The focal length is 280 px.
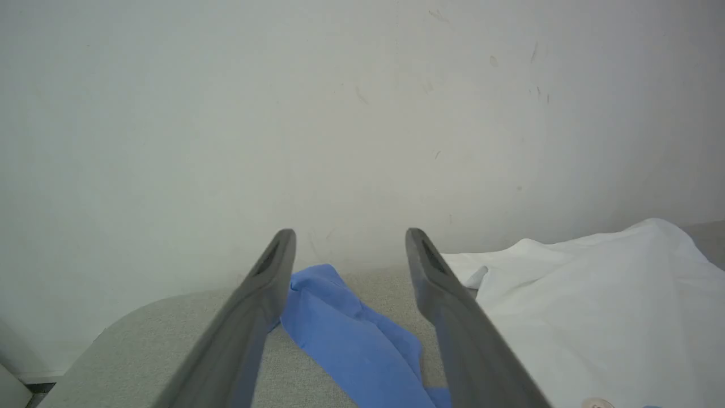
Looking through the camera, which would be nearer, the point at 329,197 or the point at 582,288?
the point at 582,288

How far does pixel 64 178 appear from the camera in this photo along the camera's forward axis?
1.507 feet

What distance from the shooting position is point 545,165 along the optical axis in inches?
19.64

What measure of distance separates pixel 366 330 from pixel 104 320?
0.688 meters

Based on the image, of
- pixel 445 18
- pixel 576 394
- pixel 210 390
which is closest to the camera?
pixel 210 390

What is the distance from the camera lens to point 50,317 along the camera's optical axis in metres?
0.587

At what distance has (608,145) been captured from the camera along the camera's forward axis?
0.489 m

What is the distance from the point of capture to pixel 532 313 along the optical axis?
0.281 meters

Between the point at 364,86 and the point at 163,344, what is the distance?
42.4cm

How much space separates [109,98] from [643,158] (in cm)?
92.6

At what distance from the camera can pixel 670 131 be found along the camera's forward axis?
483mm

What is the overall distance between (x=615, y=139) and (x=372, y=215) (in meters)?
0.459

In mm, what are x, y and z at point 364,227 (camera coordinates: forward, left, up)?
(533, -8, -57)

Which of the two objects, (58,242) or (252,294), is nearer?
(252,294)

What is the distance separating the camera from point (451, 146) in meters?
0.475

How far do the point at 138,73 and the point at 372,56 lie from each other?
13.69 inches

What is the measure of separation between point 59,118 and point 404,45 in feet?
1.805

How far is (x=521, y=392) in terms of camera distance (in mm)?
49

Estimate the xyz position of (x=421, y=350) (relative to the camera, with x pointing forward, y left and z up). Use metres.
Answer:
(0.252, -0.055, -0.138)

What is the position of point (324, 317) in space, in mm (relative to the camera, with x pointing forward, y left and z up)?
(271, 34, -115)

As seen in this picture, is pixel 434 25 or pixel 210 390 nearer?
pixel 210 390

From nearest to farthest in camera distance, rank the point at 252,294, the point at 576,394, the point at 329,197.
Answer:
the point at 252,294 < the point at 576,394 < the point at 329,197

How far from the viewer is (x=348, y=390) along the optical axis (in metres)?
0.224
